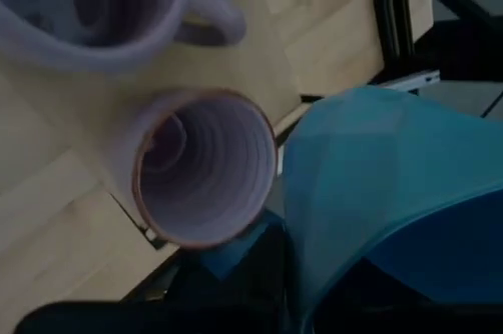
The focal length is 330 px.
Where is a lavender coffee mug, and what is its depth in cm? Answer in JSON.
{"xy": [194, 154], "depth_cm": 24.4}
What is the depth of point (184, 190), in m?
0.23
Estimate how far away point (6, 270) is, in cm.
34.5
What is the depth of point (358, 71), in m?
0.60
